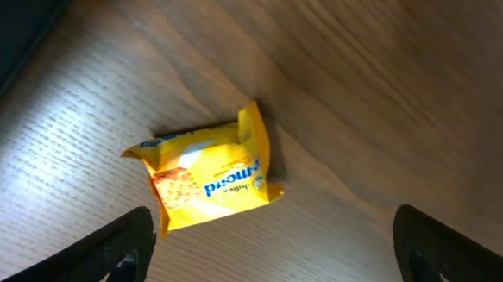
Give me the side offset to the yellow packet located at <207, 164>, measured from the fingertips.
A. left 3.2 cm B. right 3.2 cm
A.
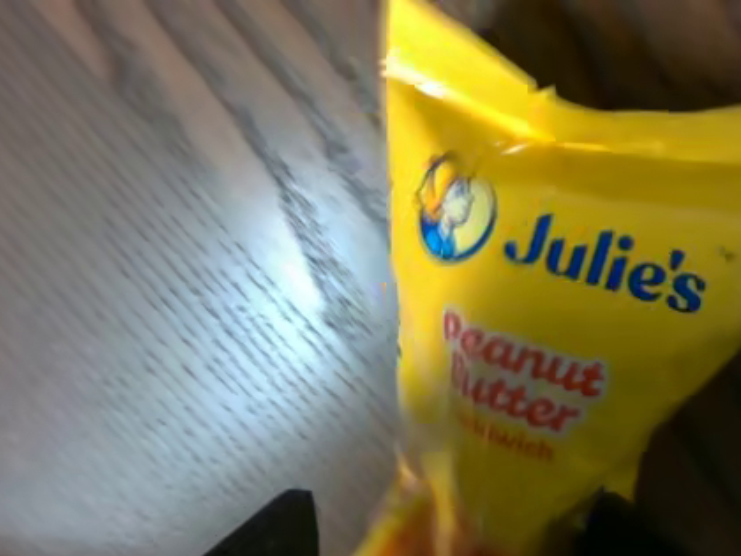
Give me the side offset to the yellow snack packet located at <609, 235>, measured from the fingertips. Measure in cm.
right 2.0 cm
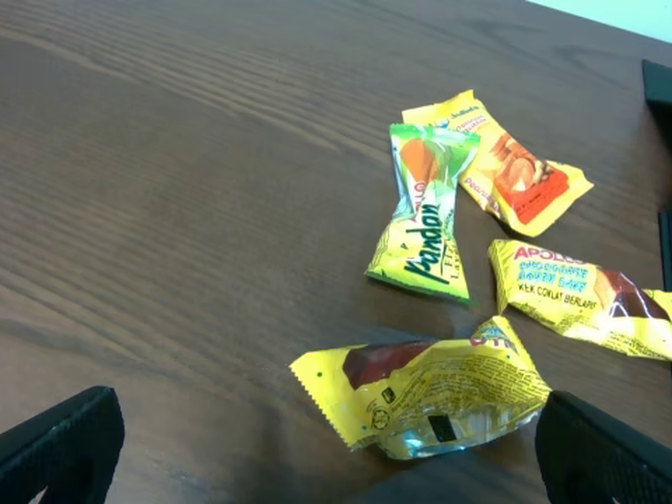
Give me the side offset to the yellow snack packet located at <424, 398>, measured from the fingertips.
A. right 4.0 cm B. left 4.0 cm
A.
